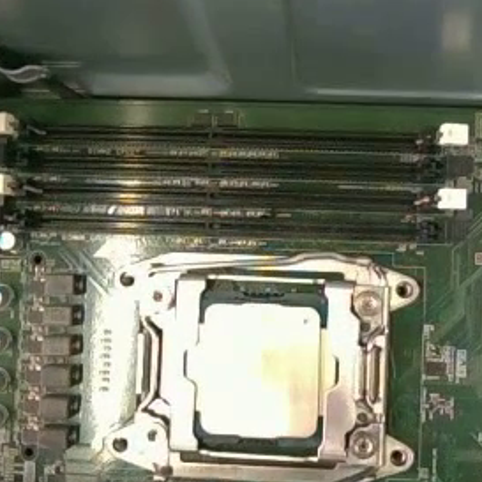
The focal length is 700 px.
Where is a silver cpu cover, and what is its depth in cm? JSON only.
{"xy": [263, 348], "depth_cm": 22.9}
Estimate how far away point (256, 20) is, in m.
0.18
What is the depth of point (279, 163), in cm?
23.8
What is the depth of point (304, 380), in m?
0.23
